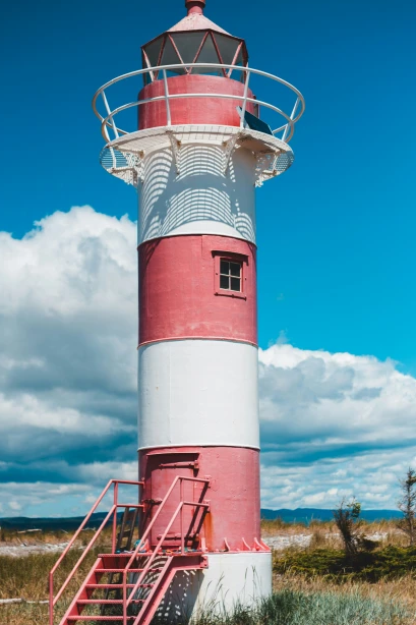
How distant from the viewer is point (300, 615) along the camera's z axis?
15.5m

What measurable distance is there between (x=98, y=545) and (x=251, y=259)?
15.2 metres

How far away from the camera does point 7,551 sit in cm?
2992

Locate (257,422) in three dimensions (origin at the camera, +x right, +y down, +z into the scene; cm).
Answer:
(97, 215, 1729)

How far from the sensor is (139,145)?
17.9 m

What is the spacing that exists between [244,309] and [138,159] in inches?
155

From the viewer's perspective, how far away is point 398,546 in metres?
24.5

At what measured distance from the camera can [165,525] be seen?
52.8ft

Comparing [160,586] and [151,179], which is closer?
[160,586]

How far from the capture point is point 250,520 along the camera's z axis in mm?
16563

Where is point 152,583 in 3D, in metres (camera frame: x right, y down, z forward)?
(-0.92, 4.48, 14.57)

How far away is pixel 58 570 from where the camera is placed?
2433cm

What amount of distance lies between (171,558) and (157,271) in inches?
218

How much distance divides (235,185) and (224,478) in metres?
5.79

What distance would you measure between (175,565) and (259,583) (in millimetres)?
1819

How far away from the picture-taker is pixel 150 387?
16.9 metres

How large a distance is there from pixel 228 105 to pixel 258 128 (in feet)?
2.60

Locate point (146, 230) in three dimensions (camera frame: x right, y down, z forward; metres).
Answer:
(-1.22, -1.64, 17.70)

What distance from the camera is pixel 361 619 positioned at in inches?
599
